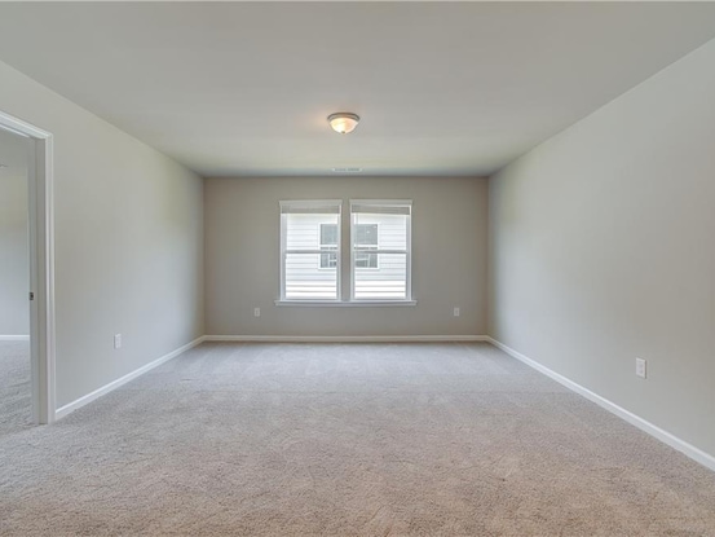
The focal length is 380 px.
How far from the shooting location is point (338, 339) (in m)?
5.28

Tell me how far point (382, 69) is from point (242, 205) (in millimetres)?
3465

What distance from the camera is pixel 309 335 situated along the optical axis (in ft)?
17.5

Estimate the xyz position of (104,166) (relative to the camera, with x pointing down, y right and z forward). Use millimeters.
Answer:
(-864, -2148, 3144)

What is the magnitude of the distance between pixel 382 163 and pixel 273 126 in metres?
1.67

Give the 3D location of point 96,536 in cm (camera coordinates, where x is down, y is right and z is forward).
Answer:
(109, -106, 151)

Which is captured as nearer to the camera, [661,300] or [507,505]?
[507,505]

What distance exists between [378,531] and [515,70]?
2572 millimetres

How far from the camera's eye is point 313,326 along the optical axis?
5353mm

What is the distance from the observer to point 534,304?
407 cm

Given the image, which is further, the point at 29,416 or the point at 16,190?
the point at 16,190

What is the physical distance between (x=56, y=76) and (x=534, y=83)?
3090 mm

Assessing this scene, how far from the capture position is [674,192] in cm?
234

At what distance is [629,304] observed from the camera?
272 centimetres

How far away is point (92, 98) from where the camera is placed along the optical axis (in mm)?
2688

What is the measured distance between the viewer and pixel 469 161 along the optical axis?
450 centimetres

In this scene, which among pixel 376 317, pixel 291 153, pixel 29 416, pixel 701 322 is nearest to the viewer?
pixel 701 322

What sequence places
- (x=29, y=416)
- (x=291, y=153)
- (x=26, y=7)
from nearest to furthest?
(x=26, y=7) → (x=29, y=416) → (x=291, y=153)

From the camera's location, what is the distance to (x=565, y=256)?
348 cm

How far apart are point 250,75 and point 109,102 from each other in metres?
1.23

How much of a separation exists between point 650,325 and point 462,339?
9.72 feet

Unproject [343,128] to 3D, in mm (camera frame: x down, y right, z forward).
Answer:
(-1118, -119, 3041)

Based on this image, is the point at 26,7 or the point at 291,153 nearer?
the point at 26,7
